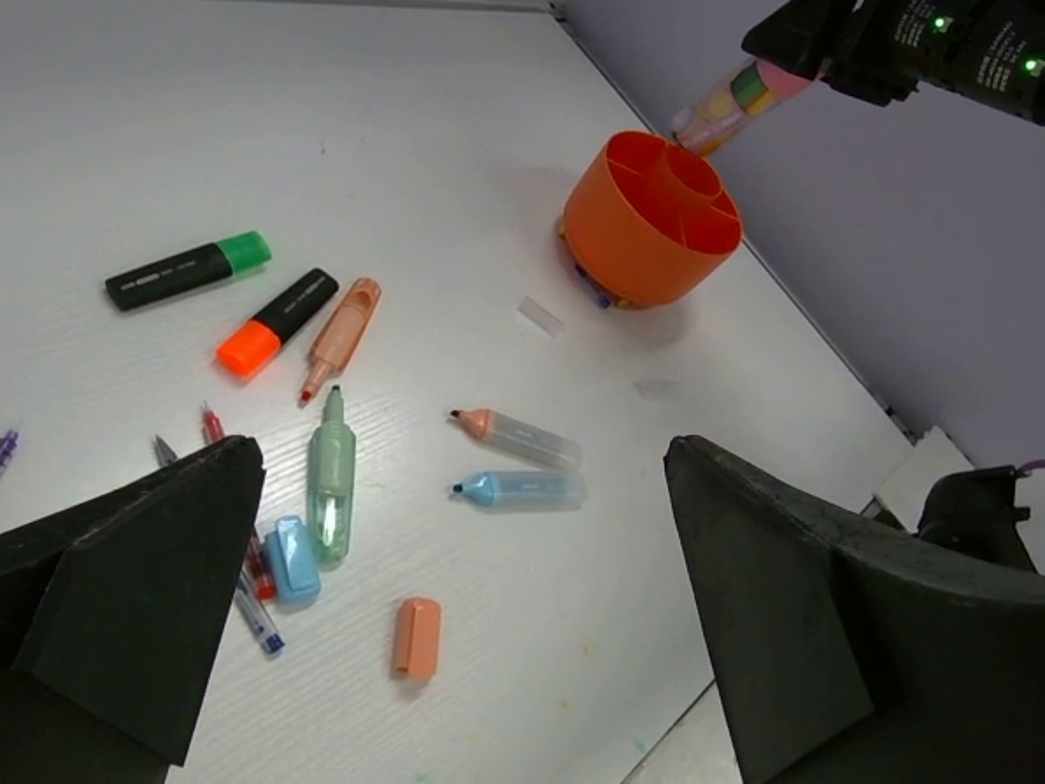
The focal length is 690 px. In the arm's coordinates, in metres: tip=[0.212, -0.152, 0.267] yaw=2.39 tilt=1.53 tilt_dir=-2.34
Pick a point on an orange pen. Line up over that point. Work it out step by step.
Orange pen: at (337, 341)
Going straight down, the gripper lands at: (256, 686)
Error right in the image ≈ 0.009 m
Error up in the image ≈ 0.212 m
Image right, in the arm's axes = (cos(yaw), sin(yaw)) = (cos(2.39), sin(2.39)) = (-0.731, 0.683)
Image up, in the arm's axes = (-sin(yaw), cos(yaw)) = (-0.683, -0.731)
Move = error right × image right + error up × image up = 0.009 × (-0.731, 0.683) + 0.212 × (-0.683, -0.731) = (-0.151, -0.149) m
New position = tip + move = (0.212, -0.152) + (-0.151, -0.149) = (0.061, -0.301) m
Length of the move = √((-0.151)² + (-0.149)²) = 0.212 m
Lined up before the move (within 0.02 m)? 0.212 ≥ 0.02, so no
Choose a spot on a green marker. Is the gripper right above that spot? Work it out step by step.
Green marker: at (334, 441)
Going straight down, the gripper lands at: (256, 686)
Error right in the image ≈ 0.017 m
Error up in the image ≈ 0.137 m
Image right, in the arm's axes = (cos(yaw), sin(yaw)) = (cos(2.39), sin(2.39)) = (-0.731, 0.683)
Image up, in the arm's axes = (-sin(yaw), cos(yaw)) = (-0.683, -0.731)
Move = error right × image right + error up × image up = 0.017 × (-0.731, 0.683) + 0.137 × (-0.683, -0.731) = (-0.106, -0.089) m
New position = tip + move = (0.212, -0.152) + (-0.106, -0.089) = (0.106, -0.241) m
Length of the move = √((-0.106)² + (-0.089)²) = 0.138 m
Lined up (within 0.02 m)? 0.138 ≥ 0.02, so no
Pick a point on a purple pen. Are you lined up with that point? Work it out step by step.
Purple pen: at (2, 451)
Going straight down, the gripper lands at: (256, 686)
Error right in the image ≈ -0.145 m
Error up in the image ≈ 0.093 m
Image right, in the arm's axes = (cos(yaw), sin(yaw)) = (cos(2.39), sin(2.39)) = (-0.731, 0.683)
Image up, in the arm's axes = (-sin(yaw), cos(yaw)) = (-0.683, -0.731)
Move = error right × image right + error up × image up = -0.145 × (-0.731, 0.683) + 0.093 × (-0.683, -0.731) = (0.042, -0.167) m
New position = tip + move = (0.212, -0.152) + (0.042, -0.167) = (0.254, -0.319) m
Length of the move = √(0.042² + (-0.167)²) = 0.172 m
Lined up (within 0.02 m)? 0.172 ≥ 0.02, so no
